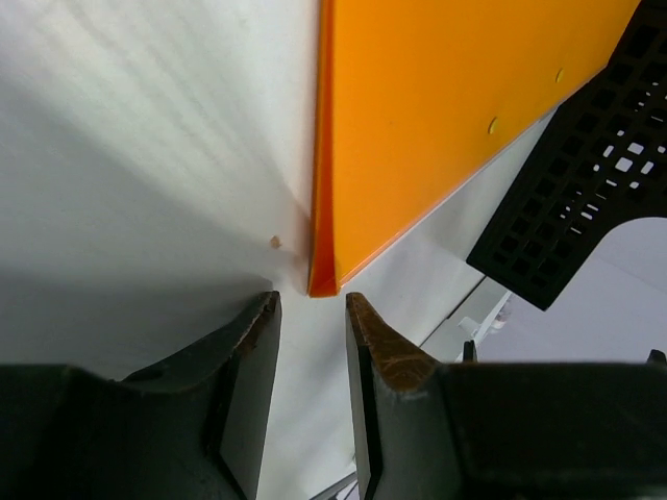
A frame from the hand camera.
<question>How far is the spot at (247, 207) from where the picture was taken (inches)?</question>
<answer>4.5 inches</answer>
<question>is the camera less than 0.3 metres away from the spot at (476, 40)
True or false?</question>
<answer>True</answer>
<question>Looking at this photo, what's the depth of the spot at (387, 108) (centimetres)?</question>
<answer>13.5 centimetres</answer>
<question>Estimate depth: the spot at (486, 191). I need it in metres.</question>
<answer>0.318 metres</answer>
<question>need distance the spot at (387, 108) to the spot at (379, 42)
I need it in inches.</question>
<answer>1.0 inches</answer>
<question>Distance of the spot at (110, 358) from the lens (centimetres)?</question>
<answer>10.6 centimetres</answer>
